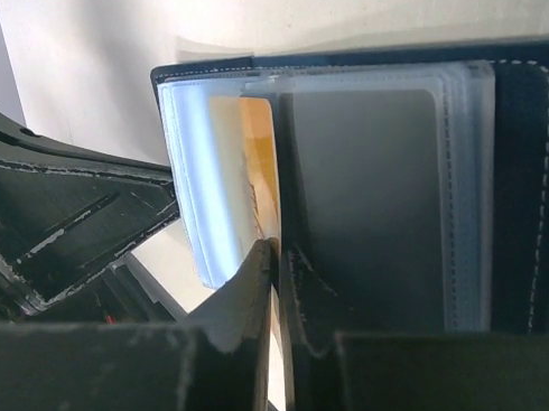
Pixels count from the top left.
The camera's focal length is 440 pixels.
### Which one is farther, camera-wise: the surface at [398, 166] or the surface at [222, 302]? Use a full sentence.
Of the surface at [398, 166] and the surface at [222, 302], the more distant from the viewpoint is the surface at [398, 166].

### Camera-wise, the surface at [192, 241] or the surface at [136, 99], which is closer? Use a full sentence.
Of the surface at [192, 241] and the surface at [136, 99], nearest the camera position is the surface at [192, 241].

### How far off is the surface at [100, 175] from the surface at [136, 99]? Use a full sentence.
The actual distance between the surface at [136, 99] and the surface at [100, 175] is close to 7.6 centimetres.

### Depth check: is the surface at [481, 193] in front of the surface at [364, 402] from the camera's point of view? (Y/N)
N

### The surface at [398, 166] is how far from the surface at [222, 302]? Use a full sentence.
The straight-line distance between the surface at [222, 302] and the surface at [398, 166] is 5.7 centimetres.

### depth from camera for the surface at [100, 175]
Use a full sentence.
From the viewpoint of this photo, the surface at [100, 175] is 18.6 centimetres away.

